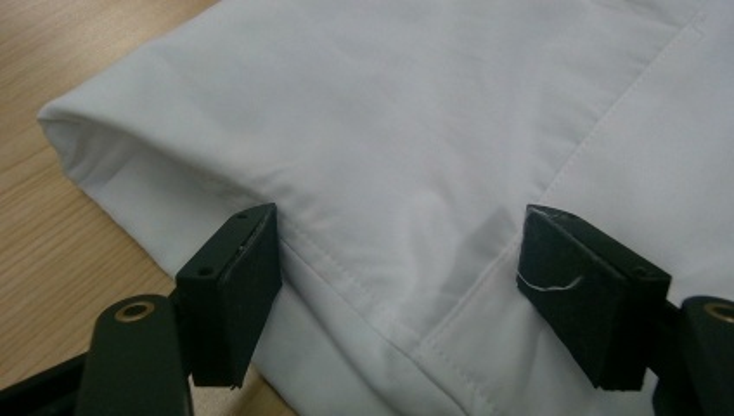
The direct distance between the shirt @ (414, 129) and the surface at (322, 371) works out to 0.07 meters.
The distance from the surface at (715, 195) to the surface at (132, 217) is 0.16 meters.
The distance between the lens and the shirt @ (414, 129) is 0.12 meters.
In this image, the depth of the surface at (412, 229) is roughly 0.10 meters.
